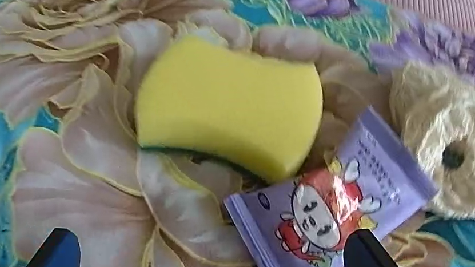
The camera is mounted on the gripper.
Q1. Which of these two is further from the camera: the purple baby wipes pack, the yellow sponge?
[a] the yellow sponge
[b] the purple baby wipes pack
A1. [a]

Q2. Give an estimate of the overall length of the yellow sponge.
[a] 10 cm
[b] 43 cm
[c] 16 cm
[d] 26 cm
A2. [a]

